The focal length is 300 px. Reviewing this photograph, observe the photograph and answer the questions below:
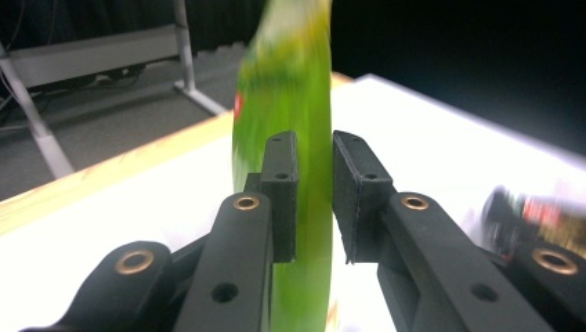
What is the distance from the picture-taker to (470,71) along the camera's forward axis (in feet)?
3.222

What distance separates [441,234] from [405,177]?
31.3cm

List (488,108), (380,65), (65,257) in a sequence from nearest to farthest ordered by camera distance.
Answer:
(65,257) < (488,108) < (380,65)

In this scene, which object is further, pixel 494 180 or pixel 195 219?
pixel 494 180

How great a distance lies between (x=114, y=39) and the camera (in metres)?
1.451

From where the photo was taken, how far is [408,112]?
49.5 centimetres

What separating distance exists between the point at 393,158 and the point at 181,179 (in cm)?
25.8

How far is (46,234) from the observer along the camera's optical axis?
0.251 m

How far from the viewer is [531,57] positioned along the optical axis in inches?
33.58

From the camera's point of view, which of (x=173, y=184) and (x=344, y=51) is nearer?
(x=173, y=184)

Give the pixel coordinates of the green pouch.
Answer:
[301, 139]

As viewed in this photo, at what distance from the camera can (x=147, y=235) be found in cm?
26.1

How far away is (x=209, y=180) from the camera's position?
12.75 inches

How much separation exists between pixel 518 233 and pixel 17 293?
39.8cm

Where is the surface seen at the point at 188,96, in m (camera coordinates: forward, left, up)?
(1.794, 0.626, 0.420)

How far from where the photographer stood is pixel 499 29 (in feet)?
2.914

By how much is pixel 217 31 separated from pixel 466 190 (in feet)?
7.548

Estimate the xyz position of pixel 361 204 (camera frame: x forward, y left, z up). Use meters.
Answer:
(0.082, -0.019, -0.010)
